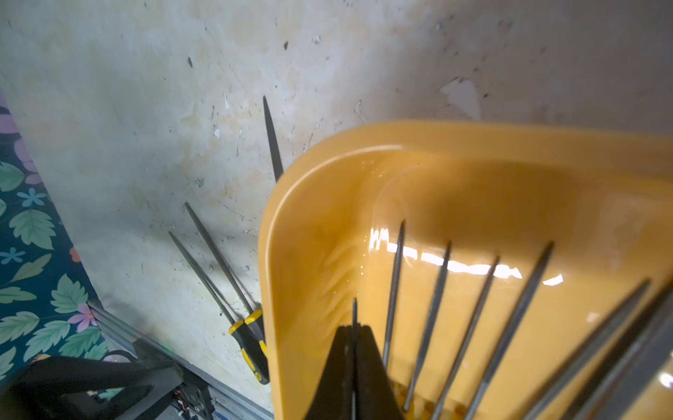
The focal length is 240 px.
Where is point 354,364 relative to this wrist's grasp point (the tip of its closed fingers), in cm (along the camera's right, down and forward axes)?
(0.2, -0.3, -2.0)

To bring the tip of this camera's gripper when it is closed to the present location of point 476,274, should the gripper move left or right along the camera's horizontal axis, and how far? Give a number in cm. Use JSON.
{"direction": "right", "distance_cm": 6.3}

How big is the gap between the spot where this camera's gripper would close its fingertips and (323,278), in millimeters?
28

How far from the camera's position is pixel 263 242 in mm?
80

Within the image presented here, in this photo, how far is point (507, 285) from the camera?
11.2cm

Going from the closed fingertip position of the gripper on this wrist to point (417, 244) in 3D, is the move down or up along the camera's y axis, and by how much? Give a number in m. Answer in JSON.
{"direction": "up", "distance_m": 0.031}

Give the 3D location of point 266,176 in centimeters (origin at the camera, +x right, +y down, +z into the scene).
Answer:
(-5.5, -1.9, 16.4)

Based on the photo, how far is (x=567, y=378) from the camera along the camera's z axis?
0.364ft

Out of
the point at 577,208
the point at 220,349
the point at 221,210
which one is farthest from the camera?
the point at 220,349

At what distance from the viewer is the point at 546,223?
3.85 inches

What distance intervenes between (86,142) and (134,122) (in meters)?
0.125

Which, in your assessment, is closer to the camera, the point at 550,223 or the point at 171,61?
the point at 550,223

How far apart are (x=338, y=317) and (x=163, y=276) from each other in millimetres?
275

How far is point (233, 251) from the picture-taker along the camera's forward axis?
0.684 ft

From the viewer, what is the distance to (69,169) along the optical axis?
1.066ft

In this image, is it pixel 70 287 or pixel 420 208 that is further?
pixel 70 287

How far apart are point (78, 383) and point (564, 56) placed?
28.0cm

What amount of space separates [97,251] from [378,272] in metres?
0.482

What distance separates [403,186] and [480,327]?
8.0 cm

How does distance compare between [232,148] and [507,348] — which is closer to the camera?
[507,348]

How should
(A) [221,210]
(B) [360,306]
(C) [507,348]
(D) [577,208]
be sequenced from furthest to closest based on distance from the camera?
(A) [221,210] → (B) [360,306] → (C) [507,348] → (D) [577,208]

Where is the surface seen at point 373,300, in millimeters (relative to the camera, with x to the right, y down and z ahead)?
(17, 55, 147)

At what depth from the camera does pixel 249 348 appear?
0.220 meters

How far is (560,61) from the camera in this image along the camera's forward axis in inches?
3.31

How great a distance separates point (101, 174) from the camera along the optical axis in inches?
11.19

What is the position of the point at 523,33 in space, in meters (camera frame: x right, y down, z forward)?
(0.065, -0.059, 0.086)

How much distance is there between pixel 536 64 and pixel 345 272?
0.119 meters
